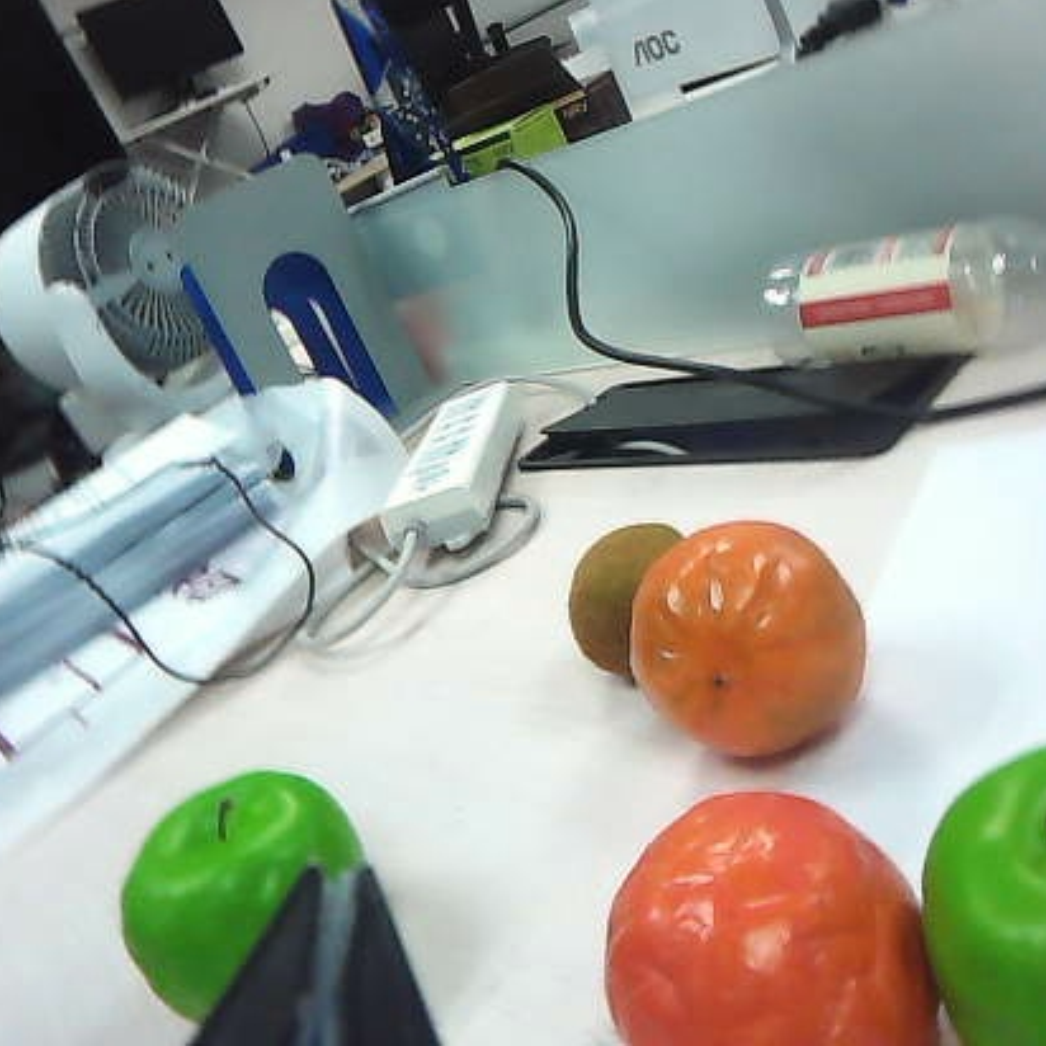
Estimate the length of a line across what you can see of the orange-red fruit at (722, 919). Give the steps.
True size ≈ 7.0 cm
Edges: (610, 919), (917, 919)
Size in the image = 917 - 610 = 307 px
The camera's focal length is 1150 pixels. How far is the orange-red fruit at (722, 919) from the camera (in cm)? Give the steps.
Depth = focal length * true size / size in the image = 1150 * 7.0 / 307 = 26.2 cm
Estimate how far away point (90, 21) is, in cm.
406.5
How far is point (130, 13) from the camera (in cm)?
415.1
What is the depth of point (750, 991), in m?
0.244
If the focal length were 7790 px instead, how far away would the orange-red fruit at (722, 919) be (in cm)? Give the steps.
Depth = focal length * true size / size in the image = 7790 * 7.0 / 307 = 177.6 cm
